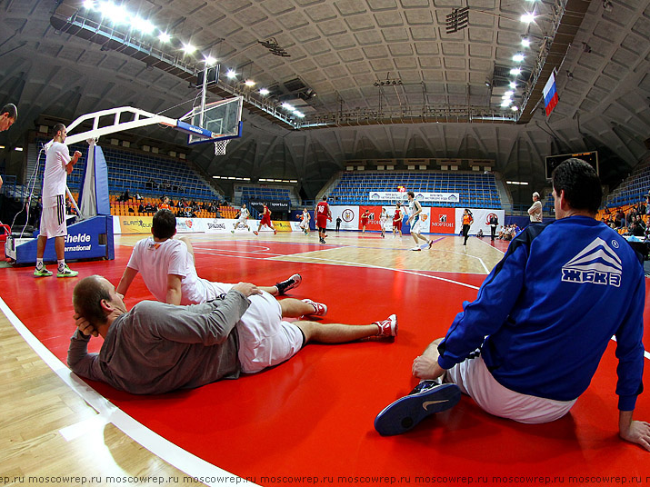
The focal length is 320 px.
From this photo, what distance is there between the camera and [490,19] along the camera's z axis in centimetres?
1613

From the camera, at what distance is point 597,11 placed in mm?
14186

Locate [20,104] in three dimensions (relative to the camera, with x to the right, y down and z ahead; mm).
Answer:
(-20713, -9473, 21123)

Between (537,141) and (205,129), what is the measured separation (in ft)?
95.9

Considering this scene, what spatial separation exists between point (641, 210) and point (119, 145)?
38517mm

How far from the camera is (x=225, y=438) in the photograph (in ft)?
4.44

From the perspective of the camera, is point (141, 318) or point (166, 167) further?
point (166, 167)

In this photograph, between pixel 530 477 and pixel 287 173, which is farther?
pixel 287 173

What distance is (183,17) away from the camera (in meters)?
16.5

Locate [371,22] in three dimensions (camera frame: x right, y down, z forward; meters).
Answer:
(2.40, -11.61, 17.11)

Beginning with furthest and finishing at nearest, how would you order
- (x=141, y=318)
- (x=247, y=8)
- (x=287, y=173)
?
(x=287, y=173)
(x=247, y=8)
(x=141, y=318)

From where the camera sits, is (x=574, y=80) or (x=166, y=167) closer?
(x=574, y=80)

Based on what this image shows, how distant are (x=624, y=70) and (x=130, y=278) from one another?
24.7 metres

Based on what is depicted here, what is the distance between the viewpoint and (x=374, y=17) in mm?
16750

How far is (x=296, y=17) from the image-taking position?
16799 millimetres

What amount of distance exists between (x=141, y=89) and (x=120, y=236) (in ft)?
45.5

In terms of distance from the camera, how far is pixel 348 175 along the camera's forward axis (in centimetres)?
3787

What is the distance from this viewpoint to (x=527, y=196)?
37122 millimetres

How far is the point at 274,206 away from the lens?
116 ft

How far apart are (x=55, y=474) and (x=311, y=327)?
1.60 meters

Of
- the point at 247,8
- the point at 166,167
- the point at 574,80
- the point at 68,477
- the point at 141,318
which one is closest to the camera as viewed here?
the point at 68,477

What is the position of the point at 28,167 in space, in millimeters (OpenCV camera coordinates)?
(-22206, -5674, 23294)

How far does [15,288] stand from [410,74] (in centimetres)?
2382
